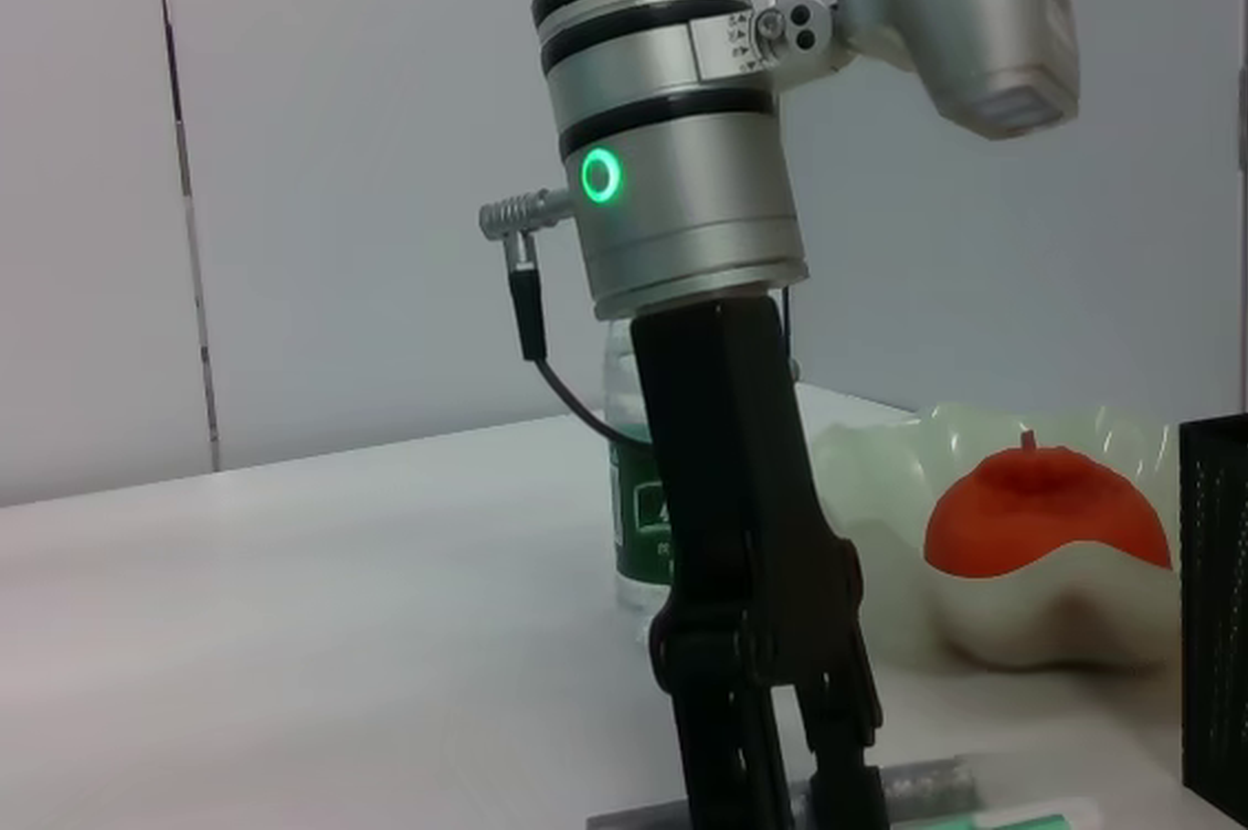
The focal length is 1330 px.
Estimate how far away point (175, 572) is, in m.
0.647
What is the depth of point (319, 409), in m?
0.877
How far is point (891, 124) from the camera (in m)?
0.882
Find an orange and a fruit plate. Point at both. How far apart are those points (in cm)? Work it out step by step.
Orange: pixel (1050, 511), depth ≈ 48.3 cm
Fruit plate: pixel (995, 619), depth ≈ 45.1 cm
Difference in the image plane ≈ 4.1 cm
Depth difference = 48.3 - 45.1 = 3.2 cm
Total distance = sqrt(difference in the image plane^2 + depth difference^2) = sqrt(4.1^2 + 3.2^2) = 5.2 cm
